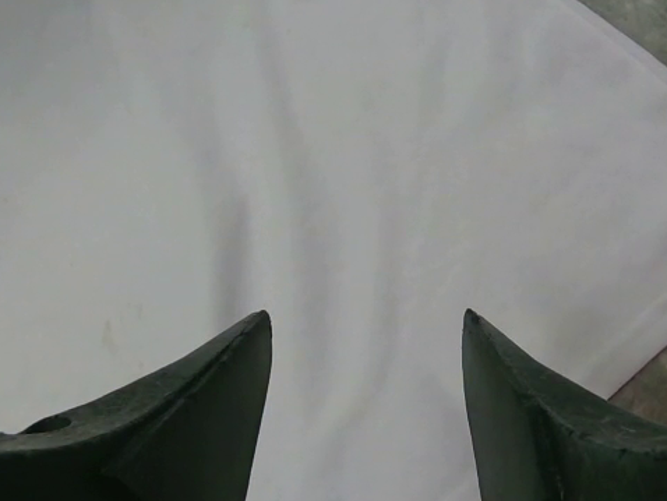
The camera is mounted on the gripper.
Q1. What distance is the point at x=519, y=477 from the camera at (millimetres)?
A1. 81 millimeters.

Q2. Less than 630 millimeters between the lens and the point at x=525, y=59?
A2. Yep.

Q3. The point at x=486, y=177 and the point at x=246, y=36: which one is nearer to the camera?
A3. The point at x=486, y=177.

